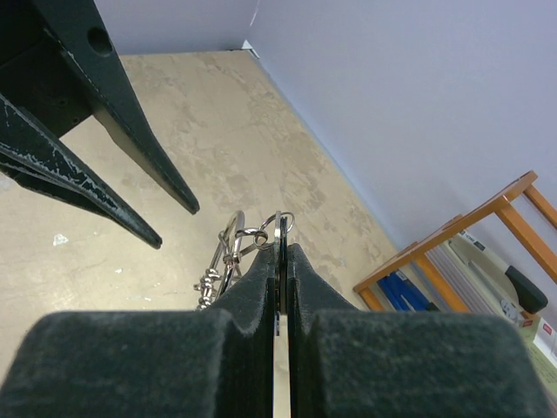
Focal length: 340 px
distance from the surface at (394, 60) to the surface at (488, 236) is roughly 14 in
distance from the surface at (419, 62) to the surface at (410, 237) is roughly 13 in
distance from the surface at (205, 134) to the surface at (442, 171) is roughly 17 in
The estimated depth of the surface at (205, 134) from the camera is 25 in.
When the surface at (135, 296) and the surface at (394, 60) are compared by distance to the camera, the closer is the surface at (135, 296).
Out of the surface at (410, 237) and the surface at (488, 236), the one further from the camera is the surface at (410, 237).
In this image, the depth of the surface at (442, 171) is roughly 24 in.
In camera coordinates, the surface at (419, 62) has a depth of 23 in.
